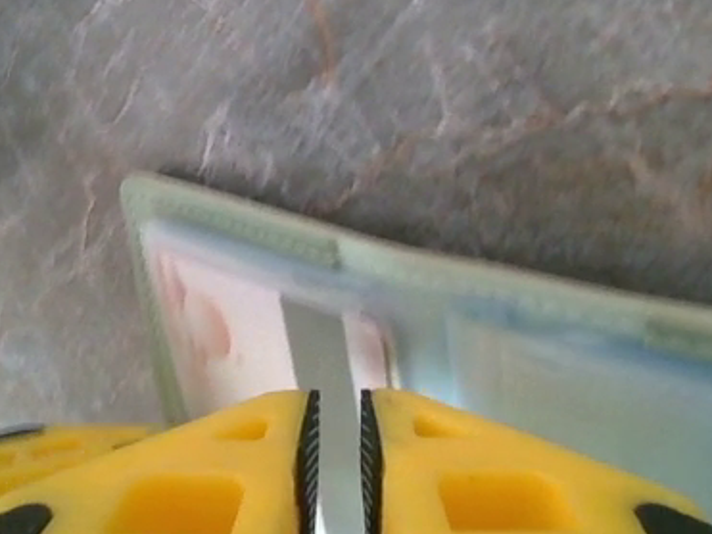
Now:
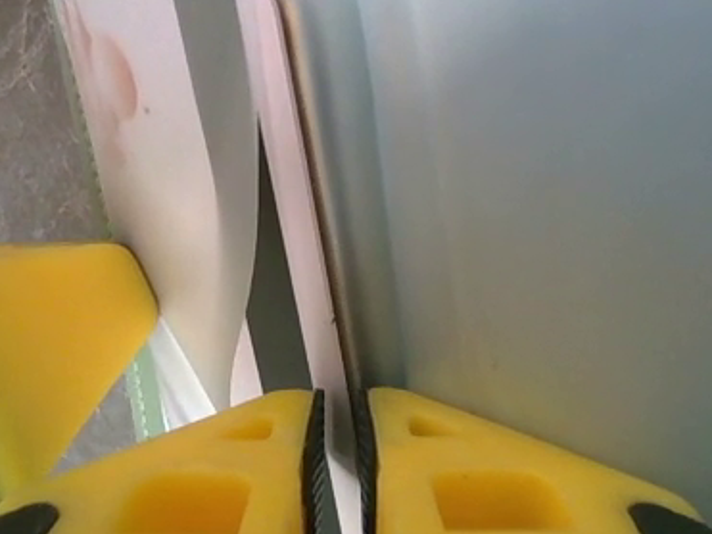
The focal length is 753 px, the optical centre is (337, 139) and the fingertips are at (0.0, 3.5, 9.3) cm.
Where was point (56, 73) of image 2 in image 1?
[120, 275]
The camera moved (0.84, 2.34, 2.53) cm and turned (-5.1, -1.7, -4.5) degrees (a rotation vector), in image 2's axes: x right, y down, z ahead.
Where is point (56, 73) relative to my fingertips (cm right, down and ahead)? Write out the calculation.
In image 1: (120, 275)
Lens distortion: small
With the camera's turn undone = (120, 275) rotated by (5.1, 1.7, 4.5) degrees = (139, 190)
Shift in y = 190 - 73 = 117 px
Pixels from centre = 190 - 139 = 51 px
Depth = (focal length * move down - pixels from centre * move ahead) / shift = (753 * 2.34 - 51 * 2.53) / 117 = (1762.02 - 129.03) / 117 = 1632.99 / 117 = 14.0 cm
Right of the camera = (x - centre x) * depth / focal length = (56 - 337) * 14.0 / 753 = -5.2 cm
Down from the camera = (y - centre y) * depth / focal length = (73 - 139) * 14.0 / 753 = -1.2 cm
From the fingertips = (right, down, depth) - fingertips = (-5.2, -1.2, 14.0) - (0.0, 3.5, 9.3) = (-5.2, -4.7, 4.7) cm
If I closed now, would that point be between the fingertips? no
